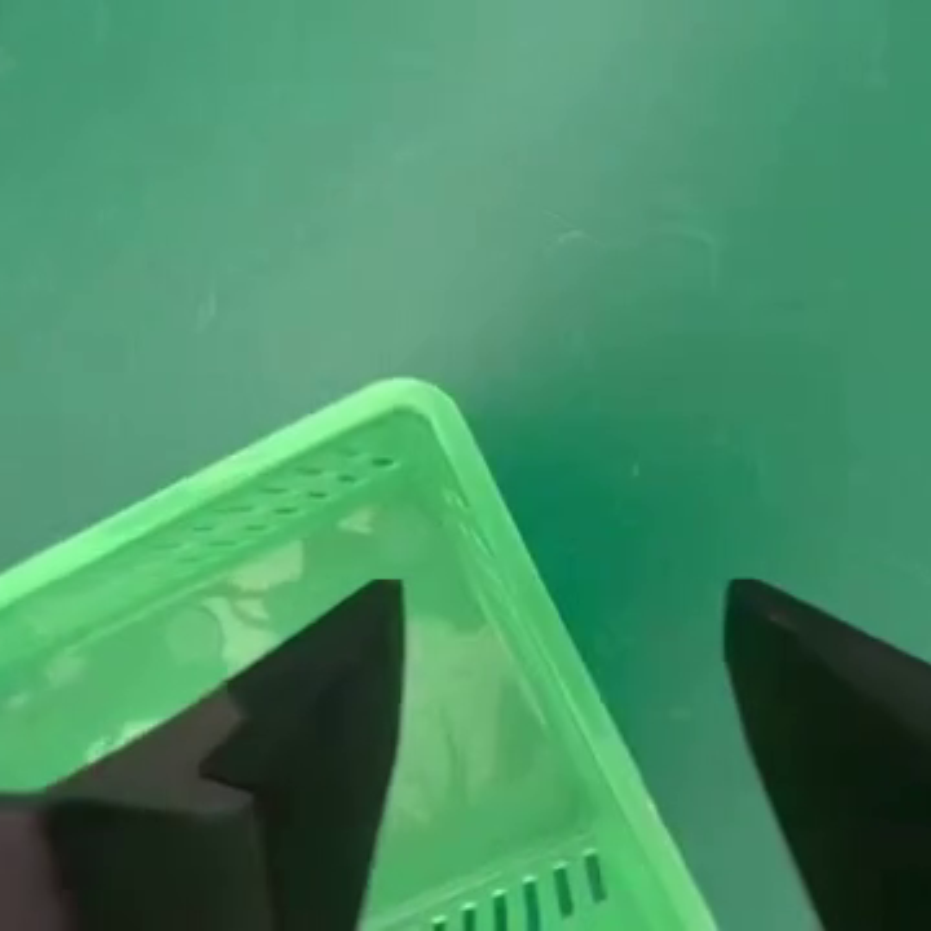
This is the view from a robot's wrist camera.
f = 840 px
vertical gripper-frame offset to the green basket at (37, 671)? Answer: down 5.2 cm
Do I correct left or right to get aligned with the green basket at (37, 671)? Answer: left
fingertips to the green basket at (37, 671), forward component along the tool axis only? Answer: 6.6 cm
